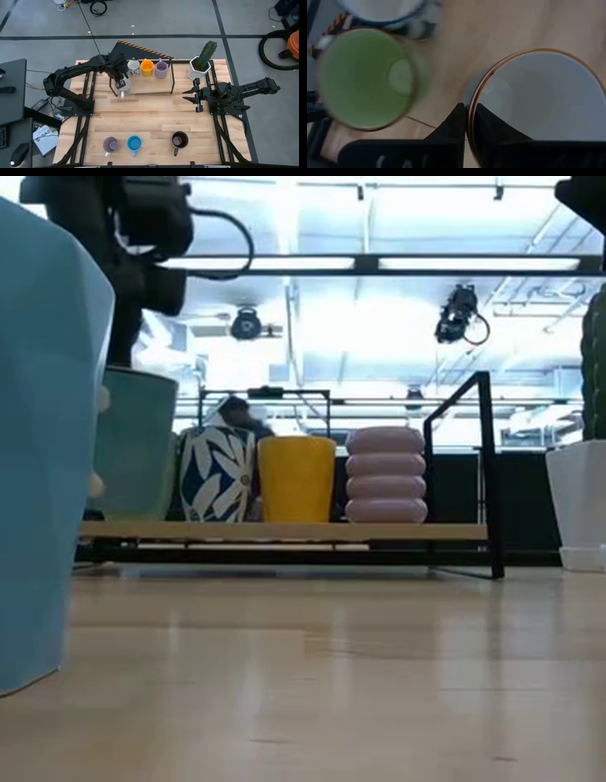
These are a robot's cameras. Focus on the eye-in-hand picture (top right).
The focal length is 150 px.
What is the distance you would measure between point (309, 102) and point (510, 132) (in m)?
0.338

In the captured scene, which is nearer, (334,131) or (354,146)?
(354,146)

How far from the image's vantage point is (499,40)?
217 millimetres

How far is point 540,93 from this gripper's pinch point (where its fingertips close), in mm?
66

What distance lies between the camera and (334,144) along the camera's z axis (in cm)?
28.0

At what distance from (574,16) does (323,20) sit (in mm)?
420

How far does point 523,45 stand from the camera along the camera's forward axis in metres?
0.216

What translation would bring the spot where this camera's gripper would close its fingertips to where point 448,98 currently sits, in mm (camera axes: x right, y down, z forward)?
(-24, 1, 118)

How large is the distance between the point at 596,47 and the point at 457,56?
233mm

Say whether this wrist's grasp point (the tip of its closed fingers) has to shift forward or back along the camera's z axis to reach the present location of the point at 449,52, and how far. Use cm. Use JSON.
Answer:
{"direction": "forward", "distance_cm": 11.4}

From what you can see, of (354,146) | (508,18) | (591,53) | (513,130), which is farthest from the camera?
(591,53)

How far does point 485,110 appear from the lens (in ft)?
0.301

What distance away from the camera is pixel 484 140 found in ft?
0.246

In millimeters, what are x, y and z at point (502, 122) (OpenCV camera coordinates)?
(22, 19, 75)

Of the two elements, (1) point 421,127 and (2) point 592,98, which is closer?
(2) point 592,98

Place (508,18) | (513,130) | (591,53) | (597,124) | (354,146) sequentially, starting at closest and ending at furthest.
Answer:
(354,146)
(513,130)
(597,124)
(508,18)
(591,53)

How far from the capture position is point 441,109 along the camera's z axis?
9.03 inches

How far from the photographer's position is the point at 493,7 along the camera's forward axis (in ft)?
0.703

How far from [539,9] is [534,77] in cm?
13.8

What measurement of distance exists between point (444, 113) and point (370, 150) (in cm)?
19.7

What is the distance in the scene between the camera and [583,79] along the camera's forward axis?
11.0cm

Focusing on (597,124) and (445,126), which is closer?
(445,126)

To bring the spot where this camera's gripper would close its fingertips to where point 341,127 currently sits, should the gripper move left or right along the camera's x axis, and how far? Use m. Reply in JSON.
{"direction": "left", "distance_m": 0.224}

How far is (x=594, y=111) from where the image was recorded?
4.39 inches

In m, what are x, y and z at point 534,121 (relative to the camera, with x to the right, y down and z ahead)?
(0.067, 0.032, 0.131)

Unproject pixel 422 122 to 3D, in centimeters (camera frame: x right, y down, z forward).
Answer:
(-5.5, 5.8, 23.5)

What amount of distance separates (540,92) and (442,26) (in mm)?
161
